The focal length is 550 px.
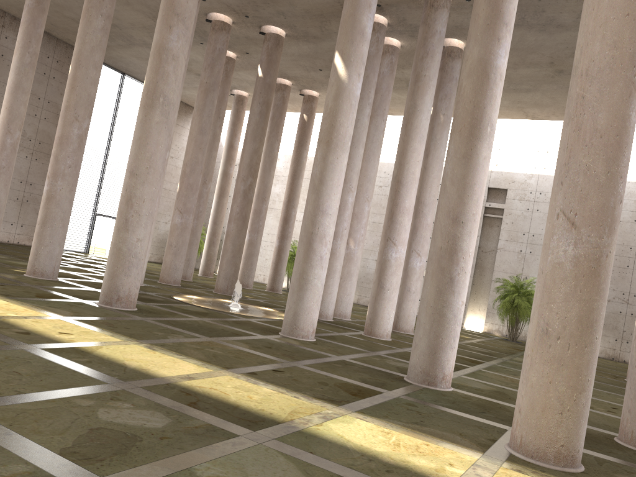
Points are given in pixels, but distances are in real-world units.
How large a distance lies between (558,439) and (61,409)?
17.1 feet

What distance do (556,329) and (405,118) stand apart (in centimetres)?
1103

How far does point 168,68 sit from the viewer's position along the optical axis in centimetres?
1229

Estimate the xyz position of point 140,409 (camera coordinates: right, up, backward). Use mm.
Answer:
(-1774, -1705, -5490)

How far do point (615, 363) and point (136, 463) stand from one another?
24.5 metres

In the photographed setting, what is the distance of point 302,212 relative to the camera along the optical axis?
110 feet

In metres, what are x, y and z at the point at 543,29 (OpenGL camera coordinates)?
(7.22, 6.69, -17.62)

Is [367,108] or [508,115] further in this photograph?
[508,115]

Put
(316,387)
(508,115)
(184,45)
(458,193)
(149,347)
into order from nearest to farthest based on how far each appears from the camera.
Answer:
1. (316,387)
2. (149,347)
3. (458,193)
4. (184,45)
5. (508,115)

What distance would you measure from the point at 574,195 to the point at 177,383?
524 centimetres

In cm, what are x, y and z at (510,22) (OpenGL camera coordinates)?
(353, 395, -1007)

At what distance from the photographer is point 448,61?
19556 millimetres

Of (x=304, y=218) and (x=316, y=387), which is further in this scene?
(x=304, y=218)

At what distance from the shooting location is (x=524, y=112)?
2558 centimetres

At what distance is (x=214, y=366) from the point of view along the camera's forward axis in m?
8.13

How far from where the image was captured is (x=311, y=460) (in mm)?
4970

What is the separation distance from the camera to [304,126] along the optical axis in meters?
28.2

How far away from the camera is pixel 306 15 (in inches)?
779

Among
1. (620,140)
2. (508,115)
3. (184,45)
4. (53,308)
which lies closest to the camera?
(620,140)

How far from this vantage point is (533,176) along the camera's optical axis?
27.5m

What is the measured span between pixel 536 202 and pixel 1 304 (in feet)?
79.1

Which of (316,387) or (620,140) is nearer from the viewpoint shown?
(620,140)

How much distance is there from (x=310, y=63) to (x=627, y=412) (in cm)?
1997
